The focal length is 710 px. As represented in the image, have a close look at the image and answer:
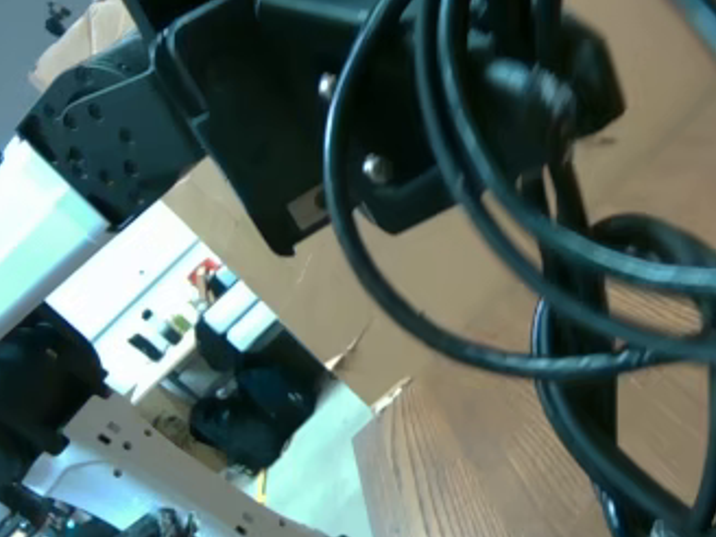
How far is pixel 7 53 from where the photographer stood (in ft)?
13.728

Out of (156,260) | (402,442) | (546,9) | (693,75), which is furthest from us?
(156,260)

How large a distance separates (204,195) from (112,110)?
0.731 meters

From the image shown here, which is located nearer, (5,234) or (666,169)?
(5,234)

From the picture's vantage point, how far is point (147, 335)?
3.794 m

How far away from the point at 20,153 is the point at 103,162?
0.164 feet

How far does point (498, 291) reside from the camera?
1.054 meters

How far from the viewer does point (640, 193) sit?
0.966 metres

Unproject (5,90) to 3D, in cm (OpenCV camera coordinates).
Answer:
(-195.7, -99.4, 420.6)

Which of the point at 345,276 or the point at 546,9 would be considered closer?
the point at 546,9

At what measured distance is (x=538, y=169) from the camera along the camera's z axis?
118 mm

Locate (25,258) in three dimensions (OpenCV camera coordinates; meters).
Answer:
(-0.157, -0.004, 0.354)

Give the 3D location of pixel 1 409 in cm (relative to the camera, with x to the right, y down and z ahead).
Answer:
(-20.0, 8.0, 41.9)

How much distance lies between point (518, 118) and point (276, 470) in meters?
3.576

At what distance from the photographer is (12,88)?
4.207 metres

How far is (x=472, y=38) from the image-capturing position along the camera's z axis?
117 mm

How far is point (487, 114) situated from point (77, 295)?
393.6cm

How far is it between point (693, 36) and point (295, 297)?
2.288ft

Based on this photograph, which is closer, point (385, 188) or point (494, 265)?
point (385, 188)

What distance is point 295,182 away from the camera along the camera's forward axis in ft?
0.608

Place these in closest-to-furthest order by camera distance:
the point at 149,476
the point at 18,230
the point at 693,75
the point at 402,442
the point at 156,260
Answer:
1. the point at 18,230
2. the point at 149,476
3. the point at 402,442
4. the point at 693,75
5. the point at 156,260

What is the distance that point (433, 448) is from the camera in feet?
2.826

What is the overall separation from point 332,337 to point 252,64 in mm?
892
